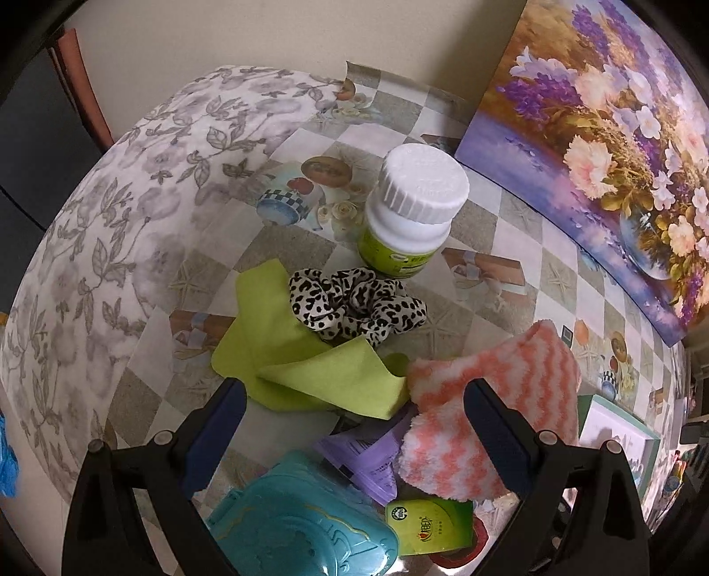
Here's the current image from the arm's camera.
**Tell me the distance from the viewpoint to the spot at pixel (406, 472). Report lengths in meters. A rough figure will do. Answer in a sentence.**
Relative to the camera, the spot at pixel (406, 472) sits at a depth of 0.14 metres.

**Compute the depth of the spot at pixel (312, 120) in camera coordinates. Report lengths in meters. A rough figure will do. Answer in a sentence.**
Seen from the camera, the spot at pixel (312, 120) lies at a depth of 0.28 metres.

**Locate a spotted scrunchie and estimate the distance from the camera (meters).**
(355, 306), 0.18 metres

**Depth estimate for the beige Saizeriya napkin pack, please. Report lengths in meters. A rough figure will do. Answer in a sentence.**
I don't see a beige Saizeriya napkin pack.

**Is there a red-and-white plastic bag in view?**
No

